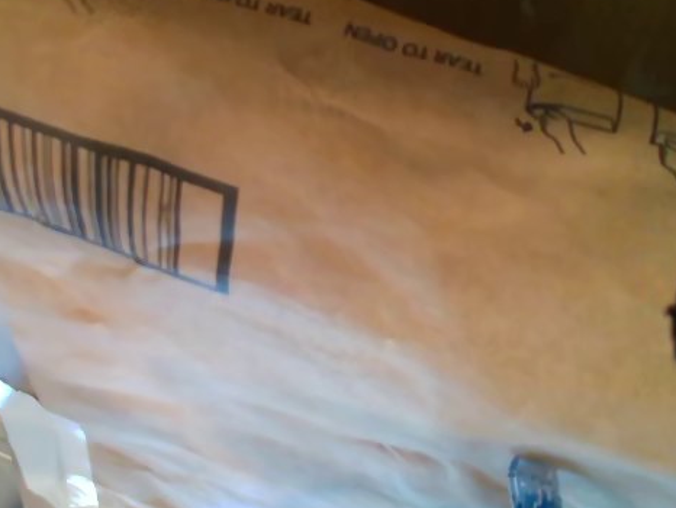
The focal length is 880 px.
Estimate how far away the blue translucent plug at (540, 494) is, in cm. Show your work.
Real size ≈ 1.3 cm
Opposite edges: (510, 498), (559, 492)
Apparent size = √((559 - 510)² + (498 - 492)²) = 49 px
Distance from the camera = focal length · real size / apparent size = 880 · 1.3 / 49 = 23.3 cm
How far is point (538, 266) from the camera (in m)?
0.17
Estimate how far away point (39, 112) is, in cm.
19.2
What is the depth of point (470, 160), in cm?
16.4
